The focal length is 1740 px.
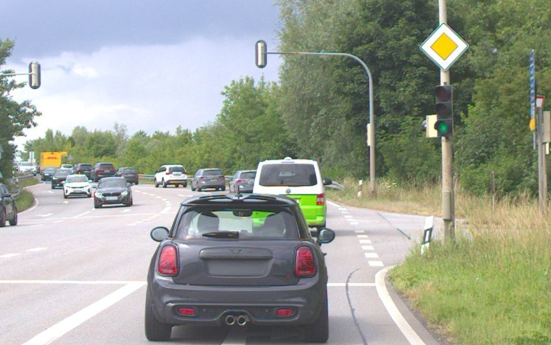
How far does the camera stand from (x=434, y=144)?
6758 centimetres

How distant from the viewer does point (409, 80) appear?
261 feet

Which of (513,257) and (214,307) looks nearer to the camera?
(214,307)

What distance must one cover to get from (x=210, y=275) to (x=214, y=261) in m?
0.19

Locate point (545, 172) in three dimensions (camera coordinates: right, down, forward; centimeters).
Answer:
(911, 1, 5904)

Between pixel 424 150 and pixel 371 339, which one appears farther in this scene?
pixel 424 150

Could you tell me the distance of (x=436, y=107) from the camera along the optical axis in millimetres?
79121

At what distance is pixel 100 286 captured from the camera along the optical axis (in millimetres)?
24708

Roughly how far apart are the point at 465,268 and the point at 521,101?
138 feet

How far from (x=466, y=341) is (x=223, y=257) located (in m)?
2.82

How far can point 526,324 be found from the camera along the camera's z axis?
17.0 metres

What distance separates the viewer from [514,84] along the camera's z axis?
73.0 m

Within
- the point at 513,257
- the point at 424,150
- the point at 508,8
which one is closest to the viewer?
the point at 513,257

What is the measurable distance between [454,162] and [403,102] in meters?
10.8

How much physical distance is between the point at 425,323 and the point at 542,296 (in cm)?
222

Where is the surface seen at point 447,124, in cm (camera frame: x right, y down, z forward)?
(784, -218, 7961)

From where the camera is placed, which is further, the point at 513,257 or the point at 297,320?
the point at 513,257

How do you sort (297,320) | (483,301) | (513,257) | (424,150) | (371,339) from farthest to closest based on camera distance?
(424,150), (513,257), (483,301), (371,339), (297,320)

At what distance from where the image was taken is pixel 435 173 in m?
67.4

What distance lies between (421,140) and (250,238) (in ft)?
173

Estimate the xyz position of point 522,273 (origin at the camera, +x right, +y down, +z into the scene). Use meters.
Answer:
(3.37, 1.37, 23.84)

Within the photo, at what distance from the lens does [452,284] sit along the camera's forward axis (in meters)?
23.2

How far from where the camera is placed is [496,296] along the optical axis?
2134 cm
